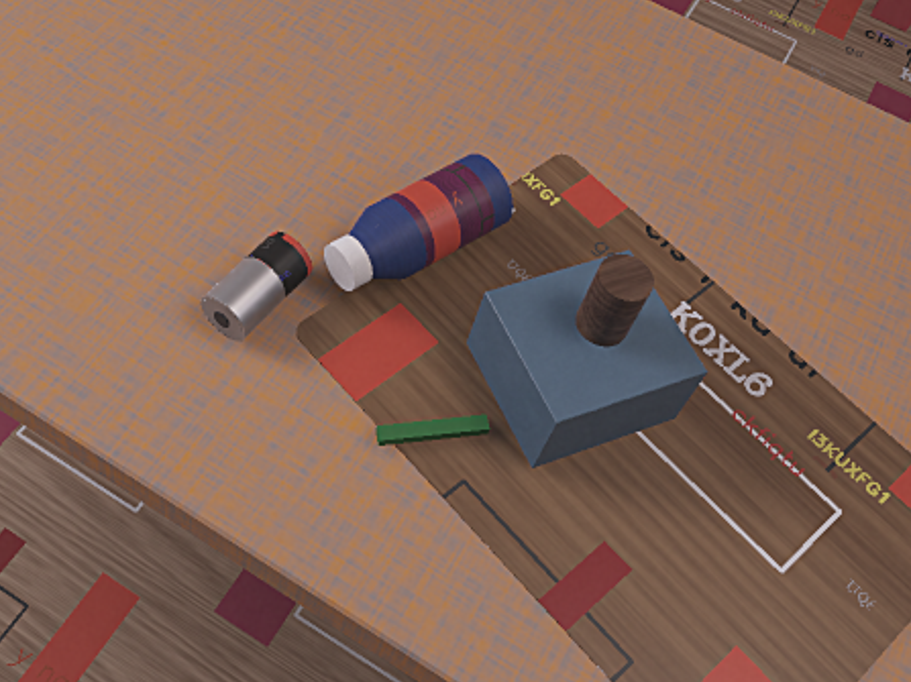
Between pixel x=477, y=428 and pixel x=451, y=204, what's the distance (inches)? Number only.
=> 5.2
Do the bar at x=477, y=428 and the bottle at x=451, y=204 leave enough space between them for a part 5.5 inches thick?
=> No.
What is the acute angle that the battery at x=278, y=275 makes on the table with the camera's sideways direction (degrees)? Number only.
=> 55
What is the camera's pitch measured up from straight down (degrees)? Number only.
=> 33
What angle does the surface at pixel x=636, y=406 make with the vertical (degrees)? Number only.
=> 1
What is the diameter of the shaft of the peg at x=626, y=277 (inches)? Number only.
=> 1.1
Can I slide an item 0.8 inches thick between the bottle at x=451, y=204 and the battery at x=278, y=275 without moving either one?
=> No.
